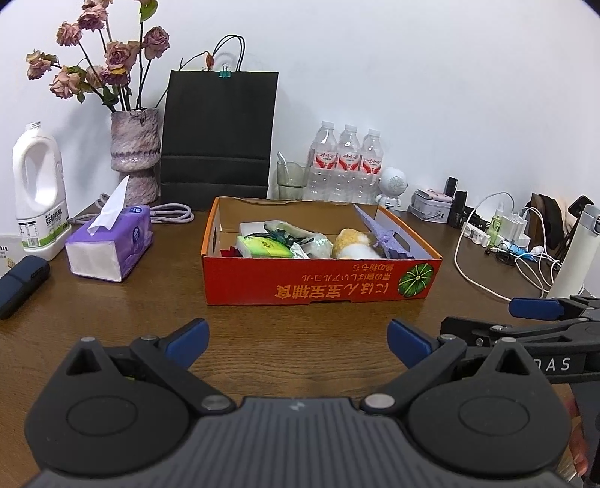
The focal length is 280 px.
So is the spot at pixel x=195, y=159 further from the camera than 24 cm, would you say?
yep
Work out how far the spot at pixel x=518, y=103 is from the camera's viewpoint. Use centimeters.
The camera is 67.2 cm from the spot at pixel x=518, y=103.
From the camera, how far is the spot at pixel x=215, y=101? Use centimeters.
Roughly 53.4 cm.
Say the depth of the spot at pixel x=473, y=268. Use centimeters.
I'd say 52.5 cm.
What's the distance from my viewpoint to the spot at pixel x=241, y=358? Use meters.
Estimated at 0.271 m.
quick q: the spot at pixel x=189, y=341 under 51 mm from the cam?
nope
